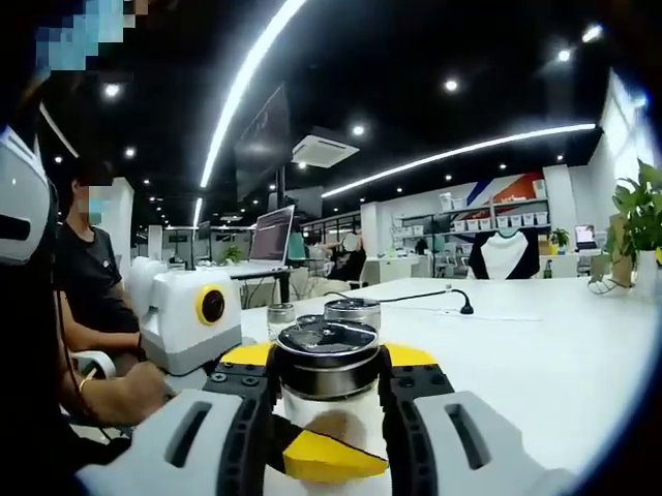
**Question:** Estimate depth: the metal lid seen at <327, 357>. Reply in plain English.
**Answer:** It's about 0.085 m away.

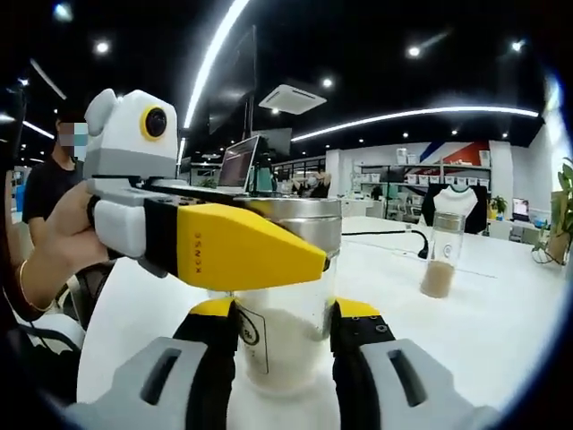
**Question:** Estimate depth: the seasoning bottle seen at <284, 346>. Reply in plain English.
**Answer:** It's about 0.076 m away.

